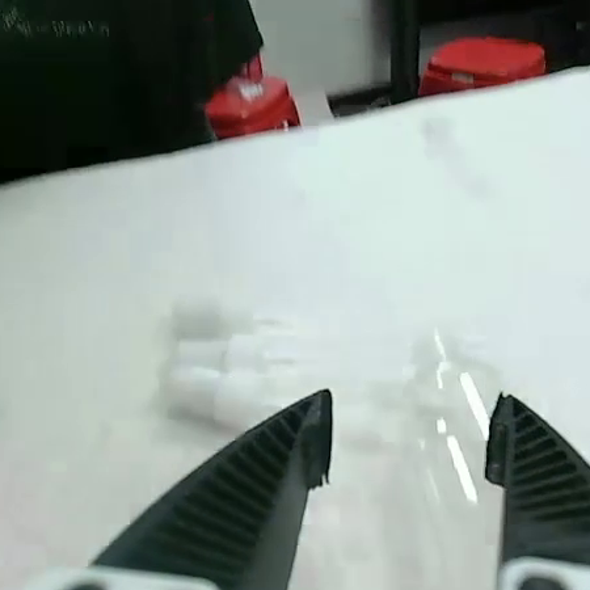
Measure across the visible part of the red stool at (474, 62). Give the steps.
Real size ≈ 30.5 cm
Edges: (427, 69), (543, 52)
Size in the image = √((543 - 427)² + (69 - 52)²) = 117 px
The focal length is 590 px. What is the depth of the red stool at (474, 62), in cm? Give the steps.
Distance from the camera = focal length · real size / size in the image = 590 · 30.5 / 117 = 153.8 cm
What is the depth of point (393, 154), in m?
0.417
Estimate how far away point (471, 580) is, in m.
0.195
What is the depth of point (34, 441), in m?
0.236
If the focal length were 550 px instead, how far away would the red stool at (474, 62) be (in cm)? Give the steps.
Distance from the camera = focal length · real size / size in the image = 550 · 30.5 / 117 = 143.4 cm
